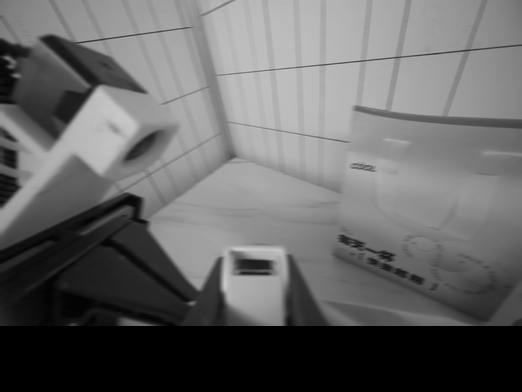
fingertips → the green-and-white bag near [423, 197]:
265 mm
